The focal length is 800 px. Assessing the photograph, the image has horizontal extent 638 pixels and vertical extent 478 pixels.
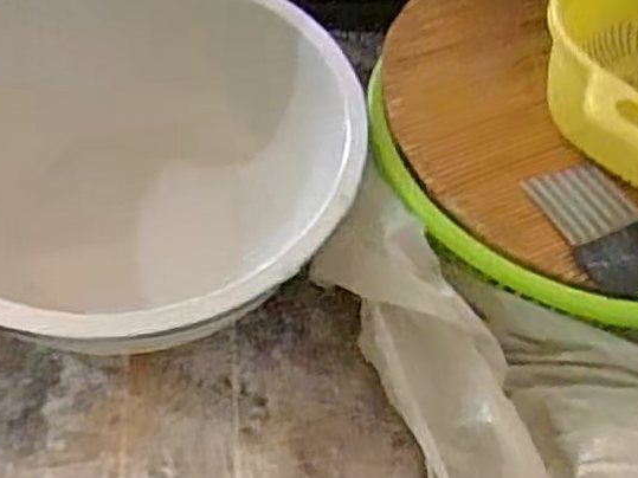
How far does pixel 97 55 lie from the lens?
718mm

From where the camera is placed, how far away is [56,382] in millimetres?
597

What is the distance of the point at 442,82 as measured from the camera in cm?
66.8

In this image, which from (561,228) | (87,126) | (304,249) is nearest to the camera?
(304,249)

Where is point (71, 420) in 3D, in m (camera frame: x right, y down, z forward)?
(-0.181, 0.133, 0.578)

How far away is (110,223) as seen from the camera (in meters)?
0.813

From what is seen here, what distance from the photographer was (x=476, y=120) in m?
0.649

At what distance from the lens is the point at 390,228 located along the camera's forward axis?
570 mm

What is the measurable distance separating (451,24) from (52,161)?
1.307 feet

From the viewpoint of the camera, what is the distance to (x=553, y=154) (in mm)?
625

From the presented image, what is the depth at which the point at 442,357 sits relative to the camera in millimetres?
569

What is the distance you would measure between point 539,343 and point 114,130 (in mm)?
435

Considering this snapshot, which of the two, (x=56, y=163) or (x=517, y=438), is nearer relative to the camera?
(x=517, y=438)

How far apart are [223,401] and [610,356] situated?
0.285 meters

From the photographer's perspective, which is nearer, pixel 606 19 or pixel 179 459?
pixel 179 459

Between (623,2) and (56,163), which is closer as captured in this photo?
(623,2)

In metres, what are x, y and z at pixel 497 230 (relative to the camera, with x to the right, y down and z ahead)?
(0.133, -0.007, 0.601)

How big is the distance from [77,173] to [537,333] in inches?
18.13

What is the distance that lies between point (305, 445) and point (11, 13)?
1.437 feet

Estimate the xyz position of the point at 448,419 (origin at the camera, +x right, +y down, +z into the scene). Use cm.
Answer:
(9.1, 12.8, 56.8)

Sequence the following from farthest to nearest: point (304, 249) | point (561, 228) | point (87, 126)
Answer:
point (87, 126), point (561, 228), point (304, 249)

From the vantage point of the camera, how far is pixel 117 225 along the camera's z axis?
81.6cm

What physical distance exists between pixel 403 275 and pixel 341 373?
109 mm
